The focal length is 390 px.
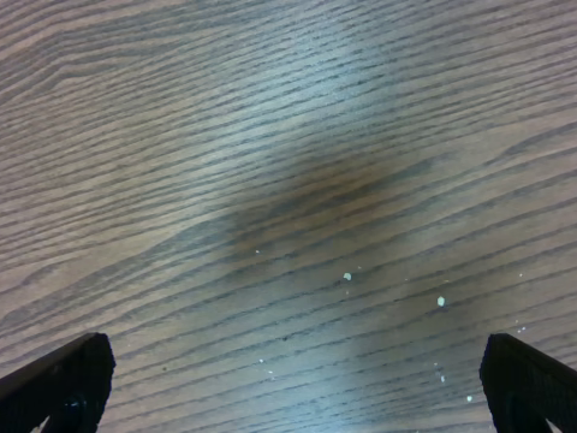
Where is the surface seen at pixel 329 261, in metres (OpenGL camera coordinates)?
(0.020, -0.021, -0.184)

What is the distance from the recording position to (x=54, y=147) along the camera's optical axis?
18.6cm

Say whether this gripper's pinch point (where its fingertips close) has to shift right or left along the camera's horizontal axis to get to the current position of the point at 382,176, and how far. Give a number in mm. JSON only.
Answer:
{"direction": "right", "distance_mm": 42}

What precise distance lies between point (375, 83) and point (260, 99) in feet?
0.167

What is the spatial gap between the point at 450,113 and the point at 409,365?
12.0cm

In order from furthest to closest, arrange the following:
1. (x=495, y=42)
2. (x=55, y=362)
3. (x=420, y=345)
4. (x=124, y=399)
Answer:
1. (x=124, y=399)
2. (x=420, y=345)
3. (x=495, y=42)
4. (x=55, y=362)

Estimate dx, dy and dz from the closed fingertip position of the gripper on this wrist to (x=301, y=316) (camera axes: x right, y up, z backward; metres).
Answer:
(0.006, -0.014, -0.095)

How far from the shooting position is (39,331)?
0.205m

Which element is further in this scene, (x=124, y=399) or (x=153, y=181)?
(x=124, y=399)

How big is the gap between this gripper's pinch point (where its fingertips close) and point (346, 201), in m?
0.097

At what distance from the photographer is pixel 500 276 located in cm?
17.8

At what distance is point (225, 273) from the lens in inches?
7.47

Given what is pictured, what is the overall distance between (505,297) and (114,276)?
0.618 ft

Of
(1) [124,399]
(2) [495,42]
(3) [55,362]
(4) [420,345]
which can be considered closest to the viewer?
(3) [55,362]

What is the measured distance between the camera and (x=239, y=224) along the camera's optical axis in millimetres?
185

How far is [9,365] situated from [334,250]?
0.186 m

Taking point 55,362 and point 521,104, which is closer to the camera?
point 55,362

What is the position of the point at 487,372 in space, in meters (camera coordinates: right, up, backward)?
(0.048, -0.037, -0.093)

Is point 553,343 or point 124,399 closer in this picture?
point 553,343

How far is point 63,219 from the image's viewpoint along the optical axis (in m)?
0.192

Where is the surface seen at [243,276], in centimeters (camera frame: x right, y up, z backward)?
(-2.2, -2.9, -18.9)

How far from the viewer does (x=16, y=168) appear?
0.190 meters

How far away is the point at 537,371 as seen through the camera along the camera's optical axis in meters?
0.073

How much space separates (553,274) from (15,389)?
20.0 centimetres

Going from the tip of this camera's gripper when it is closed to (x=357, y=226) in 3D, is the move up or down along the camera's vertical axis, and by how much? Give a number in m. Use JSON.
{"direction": "up", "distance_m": 0.030}

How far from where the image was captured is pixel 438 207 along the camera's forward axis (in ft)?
0.575

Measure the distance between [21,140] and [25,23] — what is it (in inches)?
2.10
